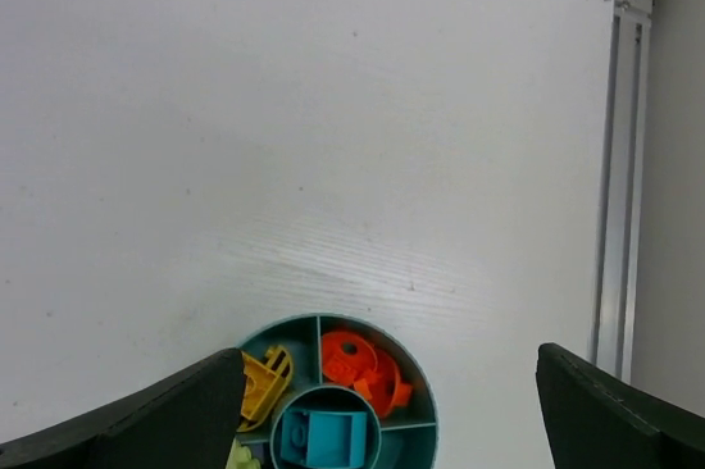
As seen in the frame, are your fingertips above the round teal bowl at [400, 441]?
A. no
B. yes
B.
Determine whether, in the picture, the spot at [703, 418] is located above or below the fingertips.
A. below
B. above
A.
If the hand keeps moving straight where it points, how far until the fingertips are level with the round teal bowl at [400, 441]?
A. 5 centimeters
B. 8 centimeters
B.
